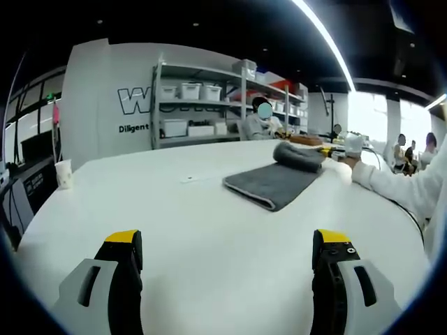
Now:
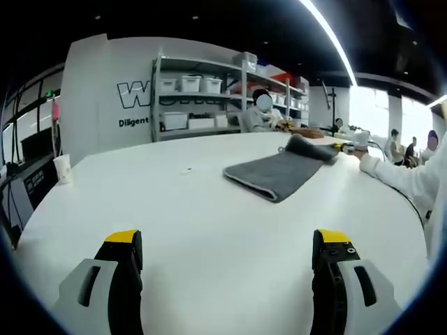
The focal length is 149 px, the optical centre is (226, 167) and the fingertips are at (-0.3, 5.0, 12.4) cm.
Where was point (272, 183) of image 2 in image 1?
[270, 192]
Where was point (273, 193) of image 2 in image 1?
[271, 202]
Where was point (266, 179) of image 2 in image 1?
[264, 188]
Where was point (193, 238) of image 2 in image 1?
[194, 245]
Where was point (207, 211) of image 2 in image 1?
[207, 219]
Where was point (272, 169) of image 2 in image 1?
[270, 178]
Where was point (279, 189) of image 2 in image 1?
[277, 198]
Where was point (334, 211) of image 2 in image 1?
[330, 219]
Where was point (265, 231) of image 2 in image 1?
[263, 239]
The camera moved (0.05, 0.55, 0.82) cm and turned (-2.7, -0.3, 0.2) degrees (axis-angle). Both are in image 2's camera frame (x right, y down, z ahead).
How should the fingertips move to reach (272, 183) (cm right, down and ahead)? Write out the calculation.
In image 1: (270, 192)
Lens distortion: small
Without the rotation = (270, 192) rotated by (2.7, 0.3, -0.2) degrees = (271, 185)
Disparity in y = 185 − 183 = 2 px, too small to triangulate
Depth by eye ≈ 28.4 cm
Right of the camera ≈ 9.2 cm
Down from the camera ≈ 3.2 cm
From the fingertips = (right, down, depth) − fingertips = (9.2, 3.2, 28.4) − (-0.3, 5.0, 12.4) = (9.5, -1.8, 16.0) cm
Between the fingers? no
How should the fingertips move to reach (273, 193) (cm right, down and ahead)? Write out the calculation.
In image 1: (271, 202)
Lens distortion: small
Without the rotation = (271, 202) rotated by (2.7, 0.3, -0.2) degrees = (272, 195)
Disparity in y = 195 − 193 = 2 px, too small to triangulate
Depth by eye ≈ 24.5 cm
Right of the camera ≈ 8.1 cm
Down from the camera ≈ 4.6 cm
From the fingertips = (right, down, depth) − fingertips = (8.1, 4.6, 24.5) − (-0.3, 5.0, 12.4) = (8.4, -0.4, 12.1) cm
Between the fingers? no
